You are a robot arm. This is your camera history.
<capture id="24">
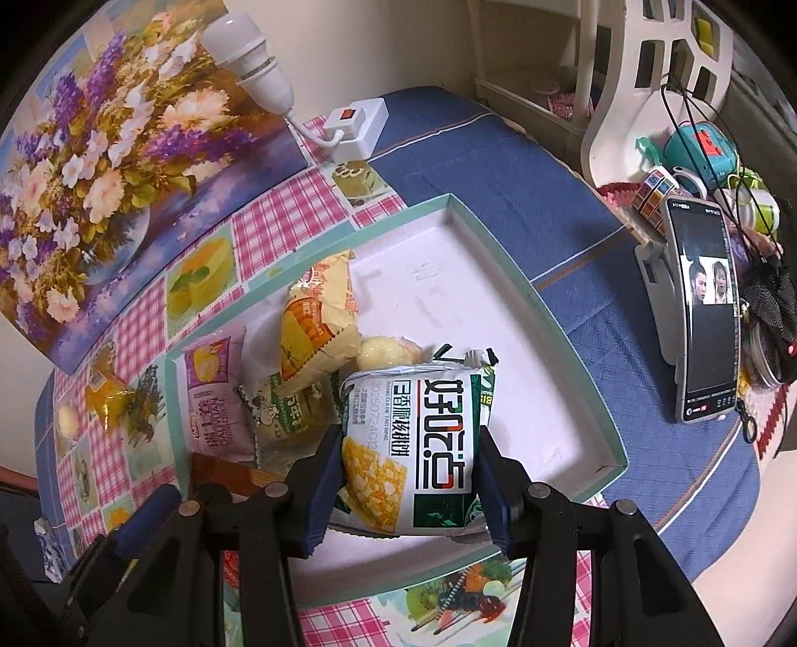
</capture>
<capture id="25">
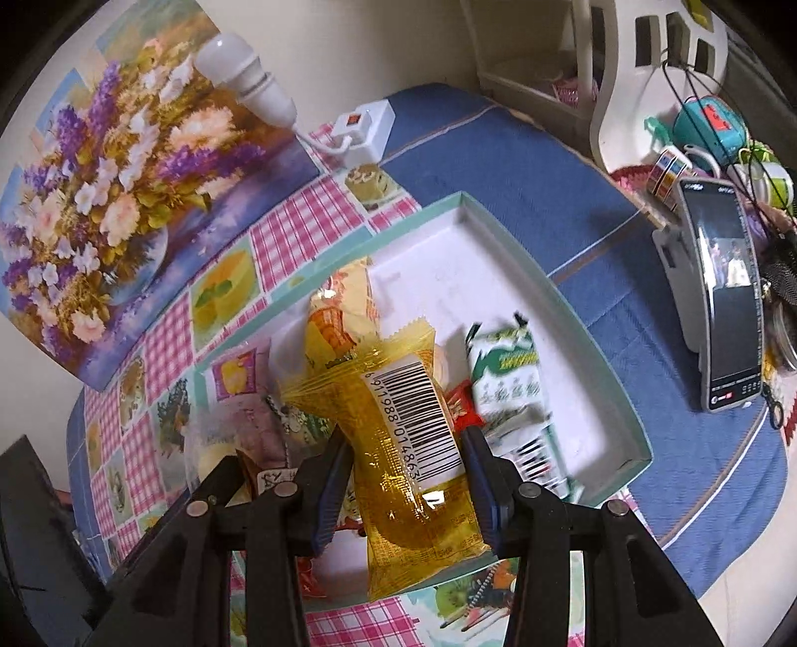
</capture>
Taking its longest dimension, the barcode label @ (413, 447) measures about 48 mm.
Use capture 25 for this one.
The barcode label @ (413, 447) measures 22 mm across.
